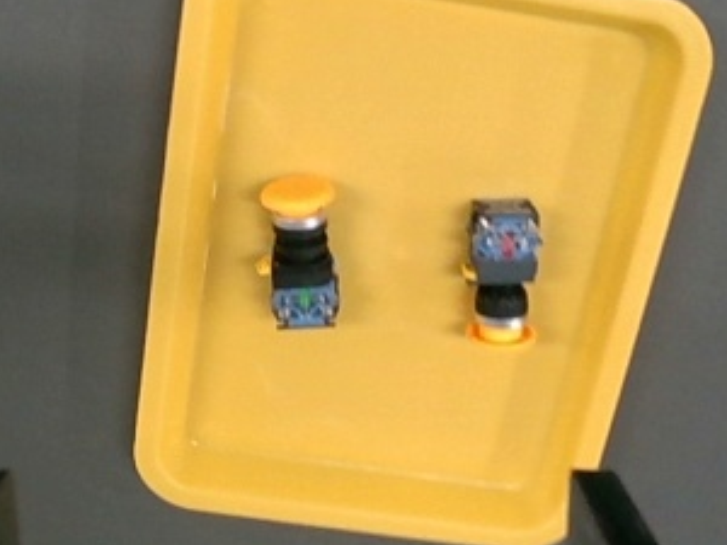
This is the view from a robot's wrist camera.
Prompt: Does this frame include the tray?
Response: Yes

